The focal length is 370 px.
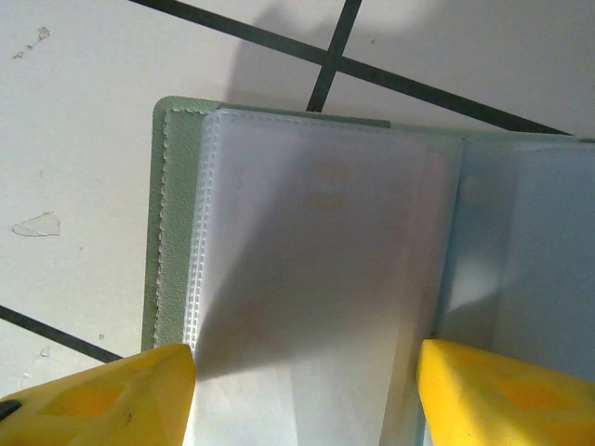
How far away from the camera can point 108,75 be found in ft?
0.332

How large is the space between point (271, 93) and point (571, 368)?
0.334 feet

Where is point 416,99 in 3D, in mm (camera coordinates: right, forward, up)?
(30, 93, 32)

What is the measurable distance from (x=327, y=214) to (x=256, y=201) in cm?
1.7

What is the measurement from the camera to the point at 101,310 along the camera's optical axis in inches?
4.21

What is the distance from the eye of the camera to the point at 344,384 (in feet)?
0.293

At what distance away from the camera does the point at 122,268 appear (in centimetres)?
10.5

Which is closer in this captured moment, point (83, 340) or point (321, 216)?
point (321, 216)

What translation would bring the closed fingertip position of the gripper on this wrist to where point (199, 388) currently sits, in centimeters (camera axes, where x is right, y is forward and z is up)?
(-2.7, 0.0, -0.7)

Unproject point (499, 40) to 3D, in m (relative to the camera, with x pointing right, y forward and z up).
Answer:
(0.050, 0.090, 0.046)

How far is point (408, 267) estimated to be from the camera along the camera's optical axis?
0.086 metres

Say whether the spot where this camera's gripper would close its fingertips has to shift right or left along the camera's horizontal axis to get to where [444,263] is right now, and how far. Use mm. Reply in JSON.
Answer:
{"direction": "right", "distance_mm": 35}

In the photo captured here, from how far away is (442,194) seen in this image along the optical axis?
0.088 m

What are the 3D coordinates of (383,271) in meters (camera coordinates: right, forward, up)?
(0.020, 0.086, -0.011)

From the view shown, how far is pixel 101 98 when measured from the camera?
10.2 centimetres

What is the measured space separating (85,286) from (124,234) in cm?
2.0

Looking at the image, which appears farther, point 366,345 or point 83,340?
point 83,340

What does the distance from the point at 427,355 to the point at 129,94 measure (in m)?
0.104

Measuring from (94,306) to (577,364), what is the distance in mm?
129

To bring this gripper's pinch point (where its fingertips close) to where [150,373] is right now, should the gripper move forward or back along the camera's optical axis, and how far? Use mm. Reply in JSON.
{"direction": "back", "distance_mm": 19}

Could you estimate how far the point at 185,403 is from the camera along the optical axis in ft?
0.289

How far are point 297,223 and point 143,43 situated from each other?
0.066m

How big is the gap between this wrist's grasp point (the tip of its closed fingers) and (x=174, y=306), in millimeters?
40

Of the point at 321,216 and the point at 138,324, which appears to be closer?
the point at 321,216

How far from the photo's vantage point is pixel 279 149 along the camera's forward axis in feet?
0.278
